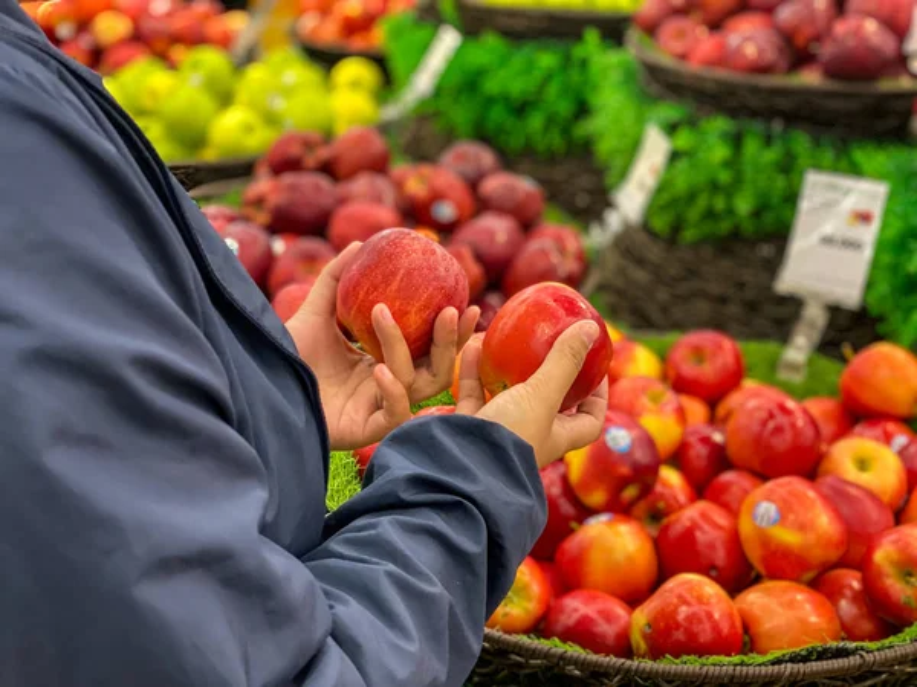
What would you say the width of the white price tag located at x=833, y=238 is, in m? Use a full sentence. The real width of the white price tag located at x=833, y=238 is roughly 0.079 metres.
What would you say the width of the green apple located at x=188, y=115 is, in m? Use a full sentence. The real width of the green apple located at x=188, y=115 is roughly 0.072 metres.
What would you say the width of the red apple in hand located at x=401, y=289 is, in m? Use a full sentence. The real width of the red apple in hand located at x=401, y=289 is roughly 0.083 metres.
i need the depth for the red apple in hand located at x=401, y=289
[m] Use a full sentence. The camera sees the red apple in hand located at x=401, y=289 at a depth of 1.013 metres.
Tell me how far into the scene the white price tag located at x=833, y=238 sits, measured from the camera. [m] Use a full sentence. In this image, the depth of the white price tag located at x=833, y=238 is roughly 1.500 metres.
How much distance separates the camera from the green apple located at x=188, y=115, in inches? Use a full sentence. The green apple located at x=188, y=115 appears at a camera distance of 74.4 inches.
